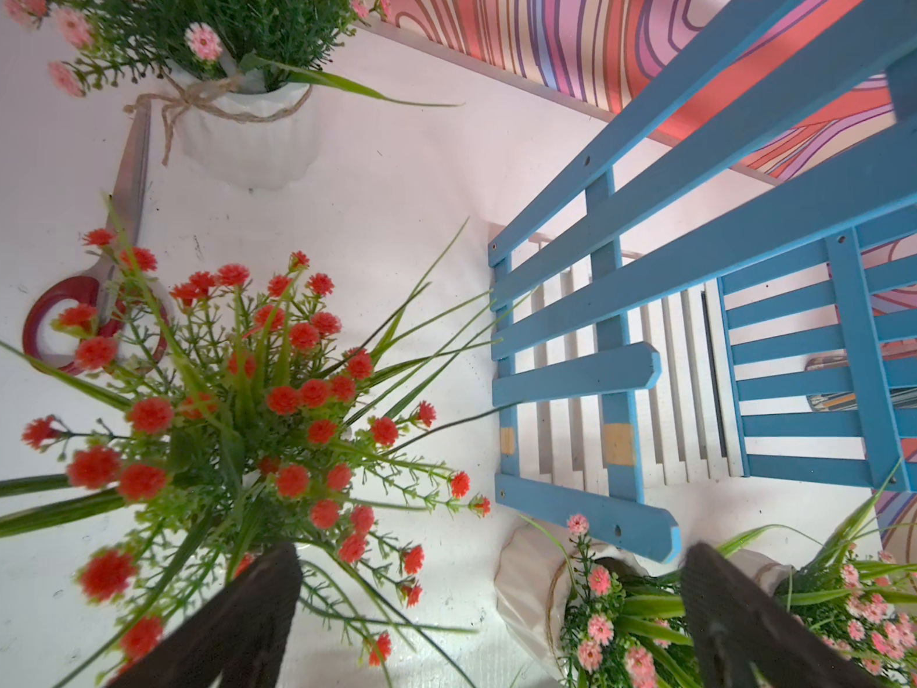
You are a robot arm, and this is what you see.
**What lateral offset do the fingertips have to make up to be aligned with the pink plant at pixel (67, 83)? Answer in a sentence.**
The sideways correction needed to align the end effector with the pink plant at pixel (67, 83) is 15.4 cm to the left.

**Give the vertical distance between the gripper's pointing direction and the pink plant at pixel (67, 83) in the hand-mounted camera view. Answer in a sentence.**
In the gripper frame, the vertical correction needed to align with the pink plant at pixel (67, 83) is 10.3 cm up.

**Along the direction of approach, how far does the pink plant at pixel (67, 83) lie ahead of the tips? Answer in a sentence.**
The pink plant at pixel (67, 83) lies ahead of the gripper tips, along the gripper axis, by 10.6 cm.

